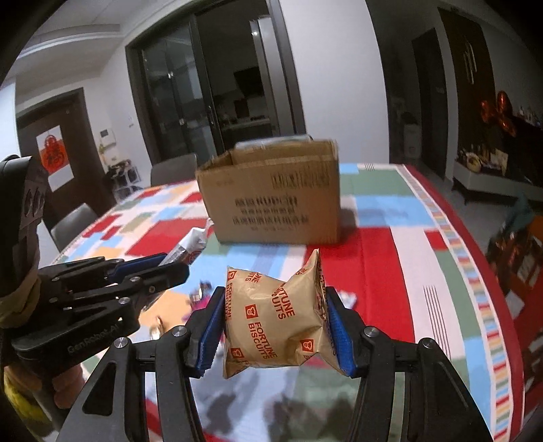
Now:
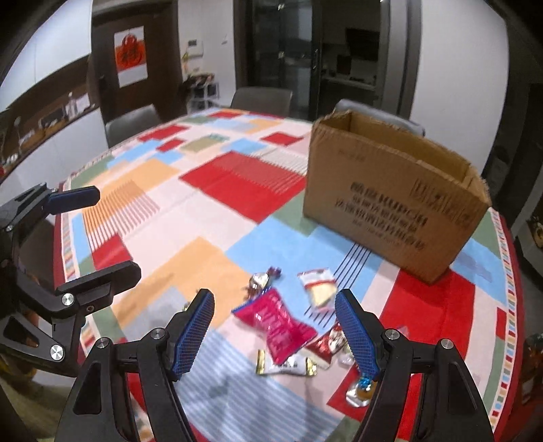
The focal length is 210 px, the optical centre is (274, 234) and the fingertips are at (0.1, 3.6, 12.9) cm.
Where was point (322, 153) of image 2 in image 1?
[208, 191]
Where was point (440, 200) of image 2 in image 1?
[295, 178]
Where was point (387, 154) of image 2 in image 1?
[244, 169]
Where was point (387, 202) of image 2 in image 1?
[262, 202]
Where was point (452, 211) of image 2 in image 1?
[308, 180]
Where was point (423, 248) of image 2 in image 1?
[308, 220]
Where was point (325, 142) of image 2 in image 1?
[206, 182]
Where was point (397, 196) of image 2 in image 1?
[266, 193]
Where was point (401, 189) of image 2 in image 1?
[265, 187]
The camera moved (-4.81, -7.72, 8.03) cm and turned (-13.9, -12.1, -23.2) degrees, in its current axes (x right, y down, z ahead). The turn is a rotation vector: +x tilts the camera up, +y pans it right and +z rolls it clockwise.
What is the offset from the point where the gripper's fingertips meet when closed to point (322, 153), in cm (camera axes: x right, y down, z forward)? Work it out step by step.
Match in image 1: (208, 191)
Lens distortion: too large to triangulate
Depth by eye ≈ 23.8 cm
Right of the camera ≈ 5.9 cm
Down from the camera ≈ -9.9 cm
Offset = (right, down, depth) - fingertips = (5.9, -9.9, 23.8) - (0.1, 3.6, 12.9) = (5.8, -13.5, 10.9) cm
If I closed now, would that point be between the fingertips? no
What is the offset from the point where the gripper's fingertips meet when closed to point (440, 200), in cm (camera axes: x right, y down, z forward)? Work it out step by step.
Match in image 1: (295, 178)
Lens distortion: too large to triangulate
Depth by eye ≈ 16.8 cm
Right of the camera ≈ 17.5 cm
Down from the camera ≈ -3.5 cm
Offset = (right, down, depth) - fingertips = (17.5, -3.5, 16.8) - (0.1, 3.6, 12.9) = (17.4, -7.1, 3.9) cm
If I closed now, would that point be between the fingertips? no
